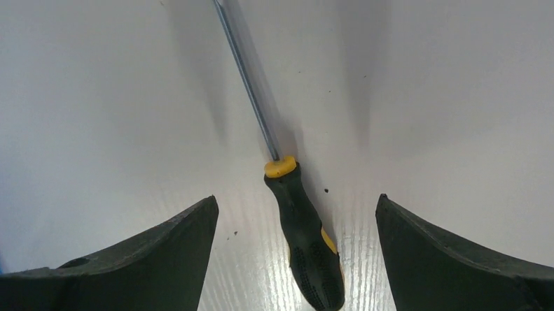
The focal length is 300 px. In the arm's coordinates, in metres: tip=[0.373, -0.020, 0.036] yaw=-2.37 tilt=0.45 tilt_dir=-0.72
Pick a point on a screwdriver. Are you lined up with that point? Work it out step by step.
Screwdriver: pixel (314, 260)
Spot straight below the gripper: (297, 192)
Gap right in the image ≈ 0.010 m
Gap up in the image ≈ -0.038 m
Image right, in the arm's axes = (cos(yaw), sin(yaw)) = (cos(-2.37), sin(-2.37)) = (-0.717, -0.697)
Image up, in the arm's axes = (-sin(yaw), cos(yaw)) = (0.697, -0.717)
Move = gap right × image right + gap up × image up = 0.010 × (-0.717, -0.697) + (-0.038) × (0.697, -0.717) = (-0.034, 0.020) m
Goal = tip + move = (0.373, -0.020) + (-0.034, 0.020) = (0.339, 0.000) m
Distance to move = √((-0.034)² + 0.020²) = 0.039 m
Lined up (within 0.02 m)? 0.039 ≥ 0.02, so no
